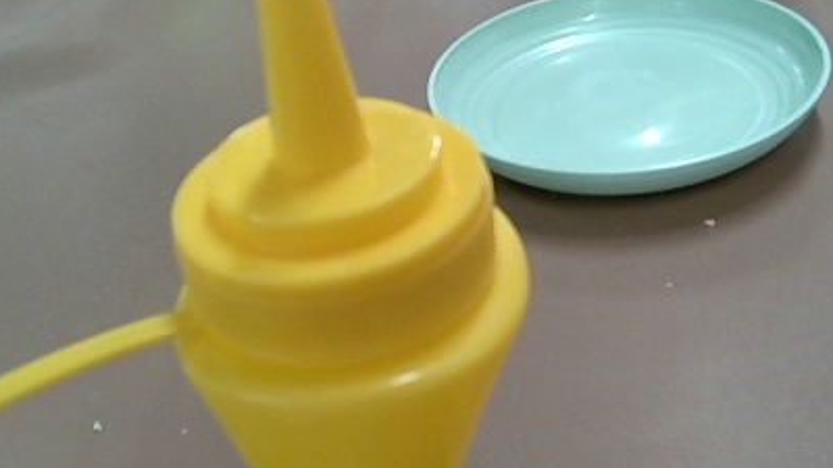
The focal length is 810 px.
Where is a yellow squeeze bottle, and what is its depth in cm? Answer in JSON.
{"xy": [357, 275], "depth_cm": 8.4}
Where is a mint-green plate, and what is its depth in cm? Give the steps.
Location: (634, 88)
Opposite edges: (427, 89), (823, 89)
Size in pixels = 823 - 427 = 396 px
True size ≈ 19.3 cm
Depth = focal length × true size / size in pixels = 810 × 19.3 / 396 = 39.5 cm
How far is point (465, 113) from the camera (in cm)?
42.4
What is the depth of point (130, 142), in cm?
48.2
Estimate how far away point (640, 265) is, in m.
0.325
